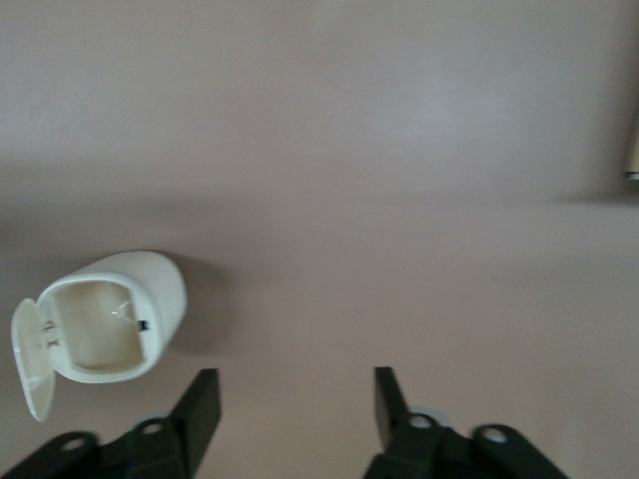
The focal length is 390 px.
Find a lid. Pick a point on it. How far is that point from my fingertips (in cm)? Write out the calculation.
Where the fingertips would meet: at (299, 372), depth ≈ 15.5 cm
Lid: at (30, 339), depth ≈ 39.8 cm
Forward = object depth - fingertip depth = 39.8 - 15.5 = 24.3 cm
Right of the fingertips ≈ -29.7 cm
Down from the fingertips ≈ 5.1 cm
Distance = √(forward² + right² + down²) = √(24.3² + (-29.7)² + 5.1²) = 38.7 cm
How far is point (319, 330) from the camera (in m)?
0.581
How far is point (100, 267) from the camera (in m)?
0.440
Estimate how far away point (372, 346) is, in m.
0.592
